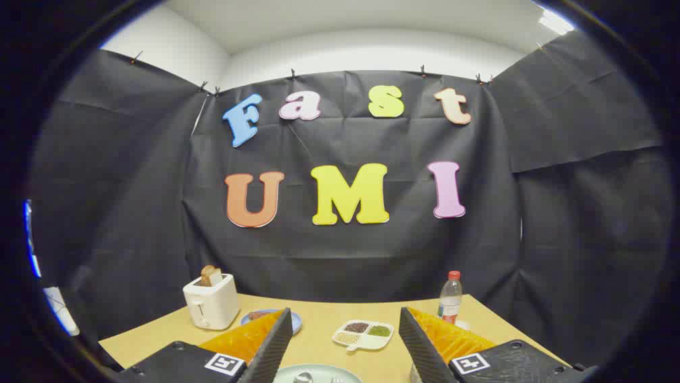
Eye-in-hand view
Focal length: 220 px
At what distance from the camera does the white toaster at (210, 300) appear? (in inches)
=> Roughly 17.8 inches.
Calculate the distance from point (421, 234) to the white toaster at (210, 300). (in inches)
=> Estimated: 35.8 inches.
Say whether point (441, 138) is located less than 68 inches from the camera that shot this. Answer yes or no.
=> yes
